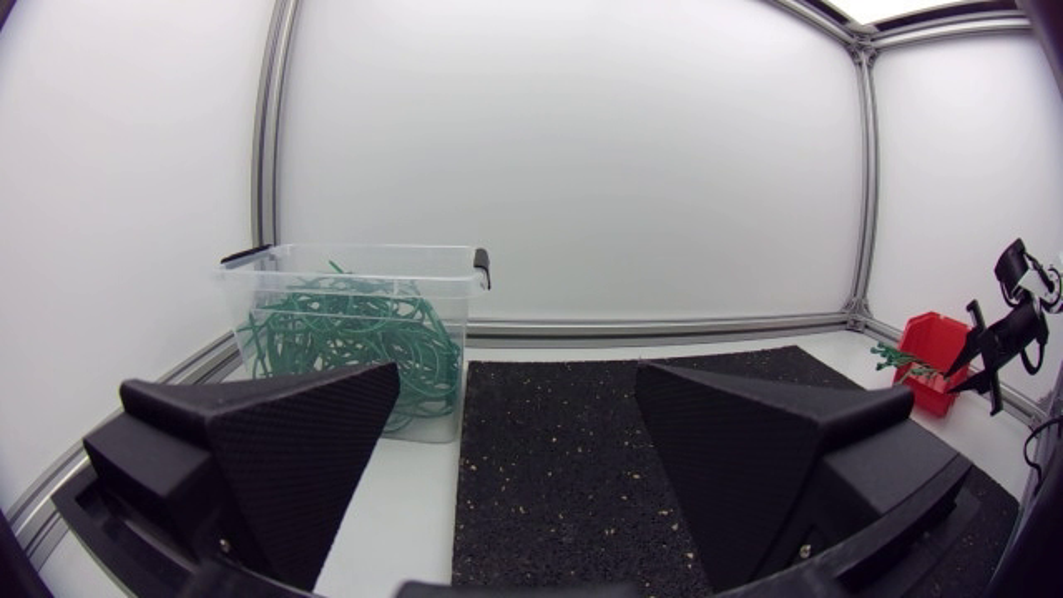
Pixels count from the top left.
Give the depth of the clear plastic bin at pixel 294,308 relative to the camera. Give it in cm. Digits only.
29.8
